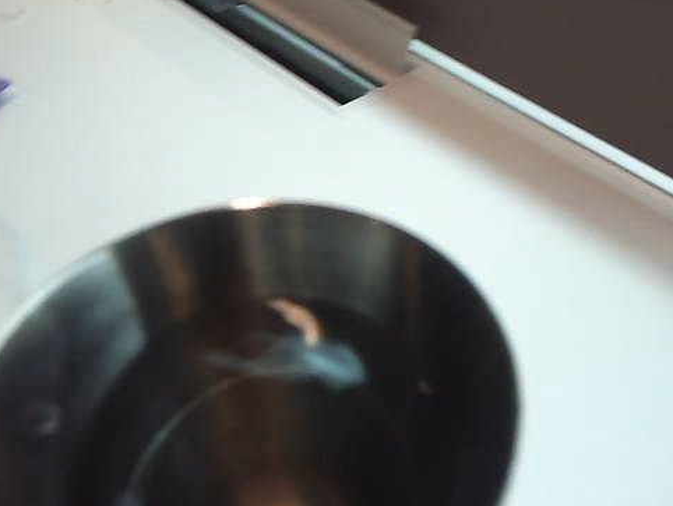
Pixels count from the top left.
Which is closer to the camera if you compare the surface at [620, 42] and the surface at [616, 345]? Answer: the surface at [616, 345]
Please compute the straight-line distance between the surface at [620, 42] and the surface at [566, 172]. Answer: 4.7 inches
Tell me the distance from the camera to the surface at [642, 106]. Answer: 20.7 inches
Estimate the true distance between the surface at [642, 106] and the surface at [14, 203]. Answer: 19.9 inches
